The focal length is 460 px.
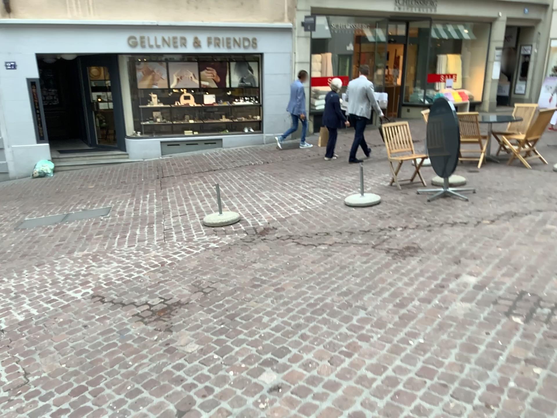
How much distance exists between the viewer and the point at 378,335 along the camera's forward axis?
2.71 metres

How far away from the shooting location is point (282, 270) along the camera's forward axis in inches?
153

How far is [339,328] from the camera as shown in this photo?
2.83 meters

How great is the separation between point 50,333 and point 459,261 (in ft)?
10.3

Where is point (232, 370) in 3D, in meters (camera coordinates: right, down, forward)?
(-0.23, 0.88, 2.52)

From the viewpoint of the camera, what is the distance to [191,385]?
2420 mm

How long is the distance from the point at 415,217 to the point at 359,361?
9.12ft

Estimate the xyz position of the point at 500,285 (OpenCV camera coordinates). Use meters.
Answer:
(1.59, 0.53, 3.20)

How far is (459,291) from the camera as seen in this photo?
10.4 ft

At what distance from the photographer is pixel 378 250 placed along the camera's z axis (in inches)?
162

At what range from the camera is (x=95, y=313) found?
11.3 feet

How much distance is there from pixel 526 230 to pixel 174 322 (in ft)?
10.7

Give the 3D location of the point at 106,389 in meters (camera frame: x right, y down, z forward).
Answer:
(-0.90, 0.97, 2.46)

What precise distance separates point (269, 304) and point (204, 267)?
1.09m

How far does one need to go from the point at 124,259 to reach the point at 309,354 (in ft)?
8.86

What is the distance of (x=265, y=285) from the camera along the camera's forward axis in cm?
362

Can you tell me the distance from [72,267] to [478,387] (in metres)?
3.84

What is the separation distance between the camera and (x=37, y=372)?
8.95ft
